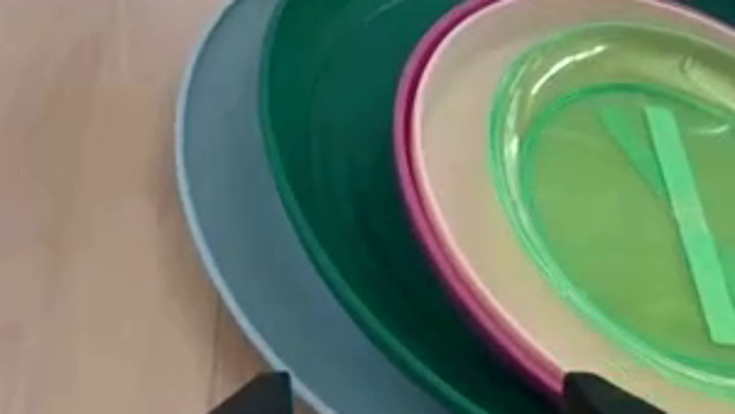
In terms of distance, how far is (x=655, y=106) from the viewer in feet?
0.979

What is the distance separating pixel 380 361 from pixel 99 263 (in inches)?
3.52

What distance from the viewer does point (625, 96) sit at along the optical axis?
297 mm

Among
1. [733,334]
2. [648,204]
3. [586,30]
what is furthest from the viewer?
[586,30]

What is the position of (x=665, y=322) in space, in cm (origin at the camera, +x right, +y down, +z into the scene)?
(9.0, 3.5, 23.9)

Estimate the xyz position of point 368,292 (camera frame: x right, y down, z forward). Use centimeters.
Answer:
(0.0, 2.3, 20.6)

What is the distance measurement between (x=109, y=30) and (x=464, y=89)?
134 mm

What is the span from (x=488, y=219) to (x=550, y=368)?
5.2 centimetres

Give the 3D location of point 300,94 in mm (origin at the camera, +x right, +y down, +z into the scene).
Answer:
(-21, -35, 256)

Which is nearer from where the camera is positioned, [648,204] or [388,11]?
[648,204]

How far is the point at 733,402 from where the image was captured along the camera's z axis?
8.31 inches

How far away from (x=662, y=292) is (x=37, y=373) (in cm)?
18.7

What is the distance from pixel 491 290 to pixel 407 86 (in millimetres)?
73

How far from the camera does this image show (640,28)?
30.5cm

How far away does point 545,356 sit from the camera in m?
0.203

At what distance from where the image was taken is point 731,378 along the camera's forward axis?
0.221m

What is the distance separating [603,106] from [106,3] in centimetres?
18.8

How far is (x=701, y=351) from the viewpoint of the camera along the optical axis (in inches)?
9.21

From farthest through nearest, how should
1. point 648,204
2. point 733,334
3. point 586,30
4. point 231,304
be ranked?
1. point 586,30
2. point 648,204
3. point 733,334
4. point 231,304

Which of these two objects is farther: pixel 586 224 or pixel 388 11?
pixel 388 11

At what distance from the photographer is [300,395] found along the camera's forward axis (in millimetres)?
206

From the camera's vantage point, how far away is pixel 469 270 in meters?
0.214

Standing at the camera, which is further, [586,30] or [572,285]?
[586,30]
